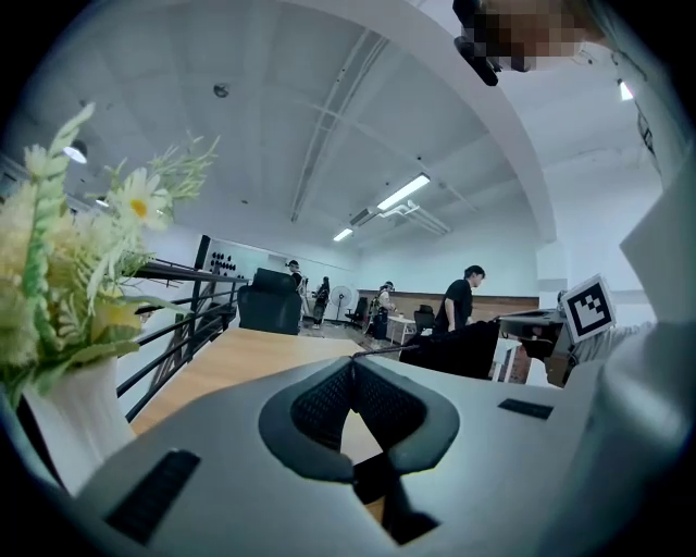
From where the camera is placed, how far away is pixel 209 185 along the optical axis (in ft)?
12.27

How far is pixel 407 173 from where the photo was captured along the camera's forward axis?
2.58 m

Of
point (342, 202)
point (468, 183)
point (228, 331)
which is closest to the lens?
point (228, 331)

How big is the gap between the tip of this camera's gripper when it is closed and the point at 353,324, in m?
5.75

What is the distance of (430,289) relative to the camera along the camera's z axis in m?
3.38

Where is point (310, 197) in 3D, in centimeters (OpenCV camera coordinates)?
(-97.4, -200.8, 386.0)

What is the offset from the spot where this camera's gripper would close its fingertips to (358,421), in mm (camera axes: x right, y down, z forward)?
(14, 298, 212)

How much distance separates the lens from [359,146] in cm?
227.7

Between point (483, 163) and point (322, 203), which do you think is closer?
point (483, 163)

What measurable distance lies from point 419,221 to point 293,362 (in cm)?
330.6

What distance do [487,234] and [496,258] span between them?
1.603 feet

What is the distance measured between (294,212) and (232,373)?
512.1cm

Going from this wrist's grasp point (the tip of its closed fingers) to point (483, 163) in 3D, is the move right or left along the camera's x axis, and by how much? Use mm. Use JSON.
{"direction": "right", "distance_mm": 1975}

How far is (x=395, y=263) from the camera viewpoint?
457.7cm

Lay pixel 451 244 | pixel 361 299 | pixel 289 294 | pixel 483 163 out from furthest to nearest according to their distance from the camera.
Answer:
pixel 361 299
pixel 451 244
pixel 483 163
pixel 289 294

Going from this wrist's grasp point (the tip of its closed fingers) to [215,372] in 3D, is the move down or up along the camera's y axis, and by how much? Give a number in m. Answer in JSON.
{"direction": "down", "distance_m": 0.234}

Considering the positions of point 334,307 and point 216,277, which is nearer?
point 216,277

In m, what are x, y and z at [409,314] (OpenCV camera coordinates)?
(1.462, 0.927, 3.794)

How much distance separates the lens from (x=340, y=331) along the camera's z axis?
4670mm

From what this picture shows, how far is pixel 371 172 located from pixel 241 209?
4.40m

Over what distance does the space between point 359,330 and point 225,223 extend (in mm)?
5593

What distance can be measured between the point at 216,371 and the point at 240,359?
0.416 ft

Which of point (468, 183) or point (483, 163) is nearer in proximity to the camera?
point (483, 163)

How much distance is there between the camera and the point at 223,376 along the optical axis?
36.6 cm

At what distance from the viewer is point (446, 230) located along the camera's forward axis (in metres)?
3.12

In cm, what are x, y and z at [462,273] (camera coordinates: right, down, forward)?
(216.2, -6.0, 276.7)

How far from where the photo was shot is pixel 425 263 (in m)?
3.62
